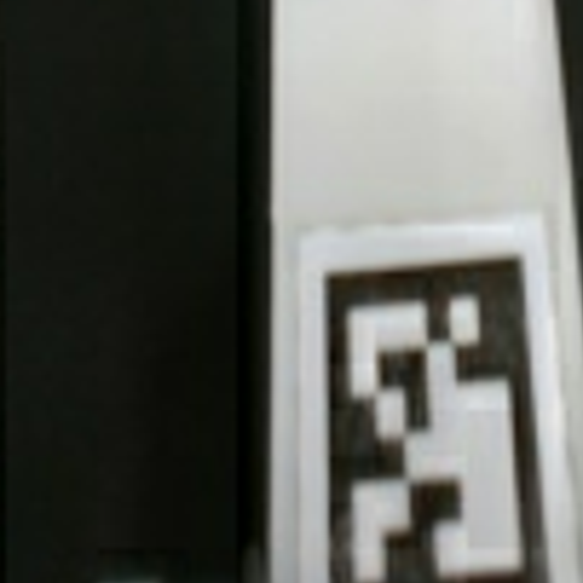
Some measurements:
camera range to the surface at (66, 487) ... 11.5 centimetres
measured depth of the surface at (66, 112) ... 12.8 centimetres
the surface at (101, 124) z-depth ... 12.8 centimetres
